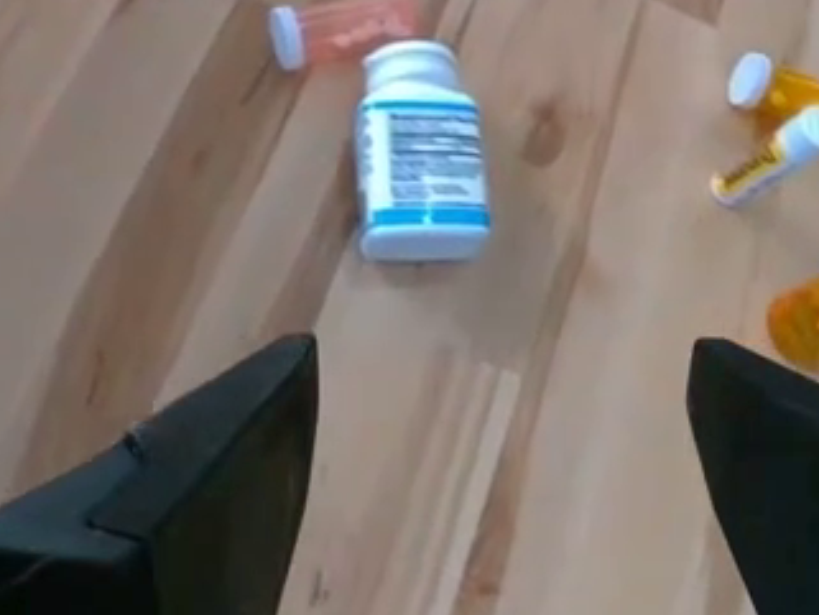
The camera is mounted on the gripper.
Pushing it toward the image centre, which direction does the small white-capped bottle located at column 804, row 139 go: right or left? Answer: left
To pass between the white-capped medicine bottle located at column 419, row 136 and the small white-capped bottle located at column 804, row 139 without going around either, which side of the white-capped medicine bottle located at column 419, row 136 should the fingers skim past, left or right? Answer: right
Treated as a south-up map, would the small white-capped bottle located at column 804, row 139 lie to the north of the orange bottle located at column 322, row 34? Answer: yes
